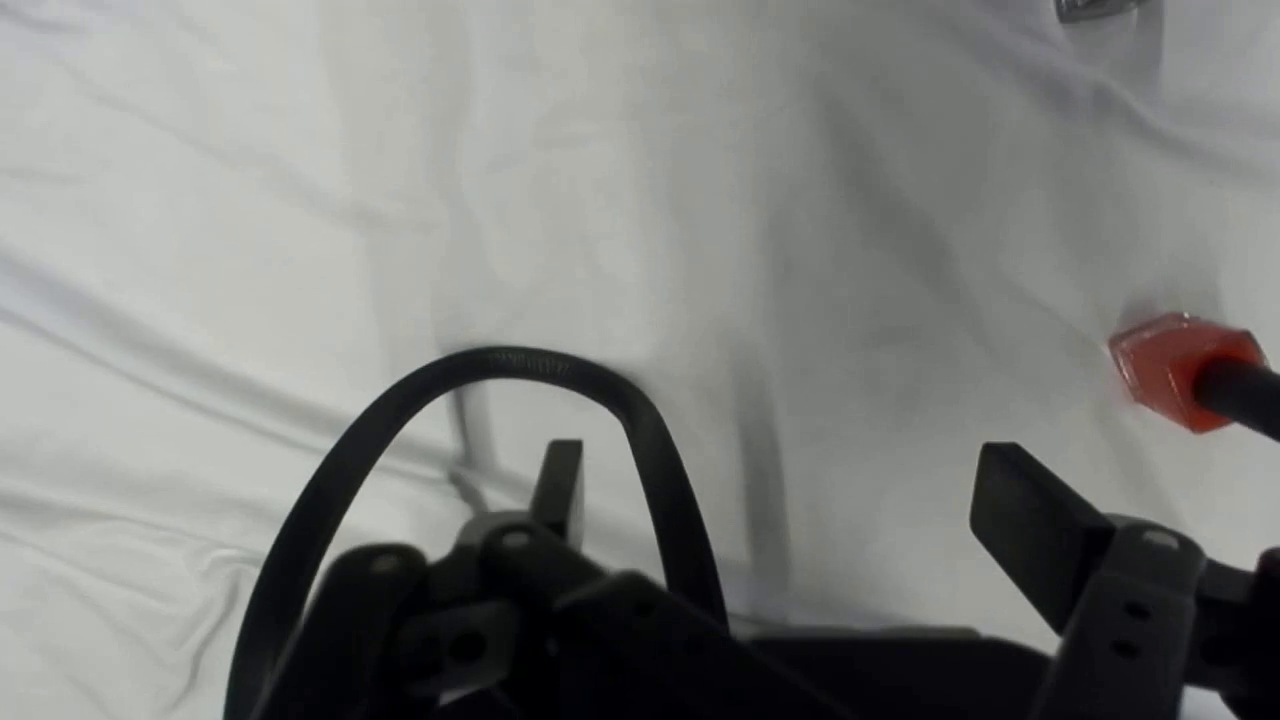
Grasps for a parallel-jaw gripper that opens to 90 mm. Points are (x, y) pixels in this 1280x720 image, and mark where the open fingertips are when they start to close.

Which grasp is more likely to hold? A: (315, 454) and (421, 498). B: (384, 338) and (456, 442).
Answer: B

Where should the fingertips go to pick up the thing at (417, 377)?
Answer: [[407, 342], [451, 428]]

